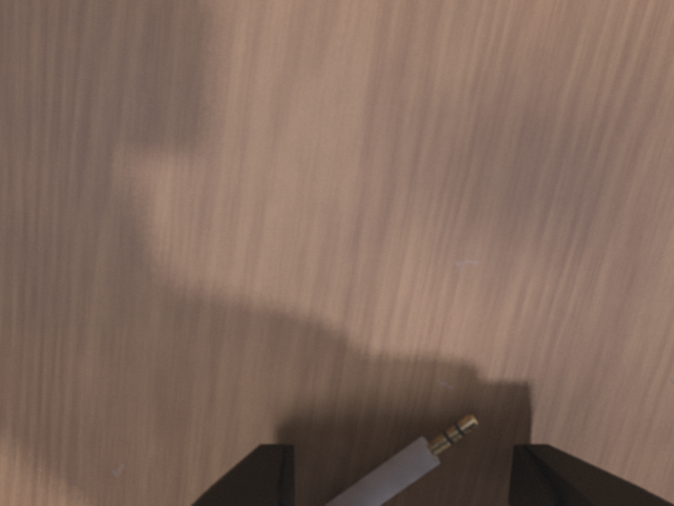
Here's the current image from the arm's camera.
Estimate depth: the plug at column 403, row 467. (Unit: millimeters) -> 114 mm.
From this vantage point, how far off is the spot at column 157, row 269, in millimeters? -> 110 mm.
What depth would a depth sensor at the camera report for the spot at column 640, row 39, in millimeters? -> 101 mm.
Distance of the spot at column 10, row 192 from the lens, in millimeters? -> 106 mm.
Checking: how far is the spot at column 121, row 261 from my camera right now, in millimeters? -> 110 mm.
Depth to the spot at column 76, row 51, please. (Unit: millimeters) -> 100 mm.
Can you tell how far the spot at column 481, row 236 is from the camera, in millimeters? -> 110 mm.
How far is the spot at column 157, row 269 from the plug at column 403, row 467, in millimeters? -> 78 mm.
